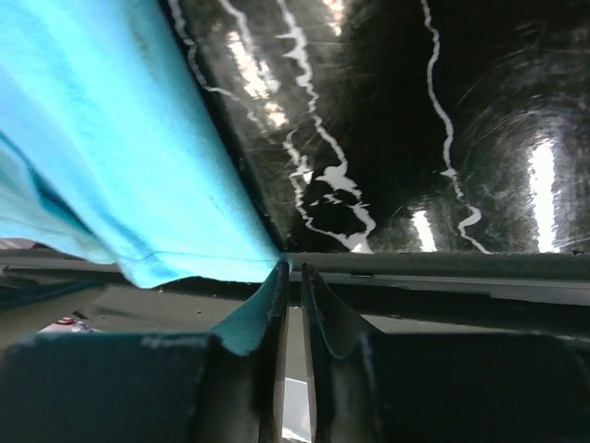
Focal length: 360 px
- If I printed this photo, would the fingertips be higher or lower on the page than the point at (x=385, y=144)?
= lower
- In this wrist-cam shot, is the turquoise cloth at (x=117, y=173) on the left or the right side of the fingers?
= left
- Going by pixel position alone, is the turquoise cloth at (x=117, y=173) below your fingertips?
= no
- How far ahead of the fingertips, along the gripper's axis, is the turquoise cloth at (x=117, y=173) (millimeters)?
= 15
